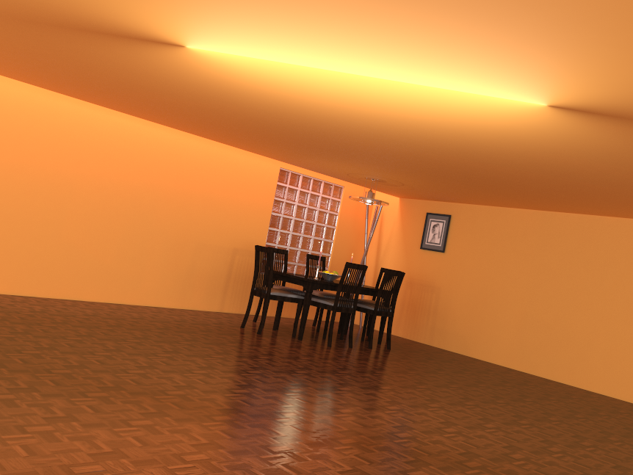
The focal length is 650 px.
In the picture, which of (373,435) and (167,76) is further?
(167,76)

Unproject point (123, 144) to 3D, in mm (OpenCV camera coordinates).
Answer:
(-1812, -874, 6173)

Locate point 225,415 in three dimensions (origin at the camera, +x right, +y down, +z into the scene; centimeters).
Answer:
(-43, 84, 311)

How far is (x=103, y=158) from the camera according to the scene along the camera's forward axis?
606 centimetres

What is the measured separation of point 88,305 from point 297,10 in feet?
13.7

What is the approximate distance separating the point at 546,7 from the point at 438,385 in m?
3.56

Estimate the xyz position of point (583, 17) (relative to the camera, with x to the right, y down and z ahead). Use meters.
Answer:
(0.83, -0.69, 2.00)

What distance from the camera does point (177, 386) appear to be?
138 inches

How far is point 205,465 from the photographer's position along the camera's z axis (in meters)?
2.40

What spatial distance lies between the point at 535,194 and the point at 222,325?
3121mm

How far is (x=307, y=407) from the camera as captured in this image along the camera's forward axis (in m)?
3.54

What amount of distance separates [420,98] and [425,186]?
134 inches

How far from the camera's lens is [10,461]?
2125 mm

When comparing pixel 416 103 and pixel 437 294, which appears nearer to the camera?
pixel 416 103

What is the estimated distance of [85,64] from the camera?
4055 mm

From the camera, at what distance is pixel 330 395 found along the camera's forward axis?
156 inches

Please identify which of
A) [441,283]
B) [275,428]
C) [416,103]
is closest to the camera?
[275,428]

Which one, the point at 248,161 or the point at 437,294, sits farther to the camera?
the point at 437,294

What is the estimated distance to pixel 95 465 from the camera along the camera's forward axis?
221 cm

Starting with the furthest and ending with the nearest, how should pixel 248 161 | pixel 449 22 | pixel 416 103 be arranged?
1. pixel 248 161
2. pixel 416 103
3. pixel 449 22

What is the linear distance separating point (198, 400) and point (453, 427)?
1453 mm

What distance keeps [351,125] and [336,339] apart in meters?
2.91

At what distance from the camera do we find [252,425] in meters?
3.02
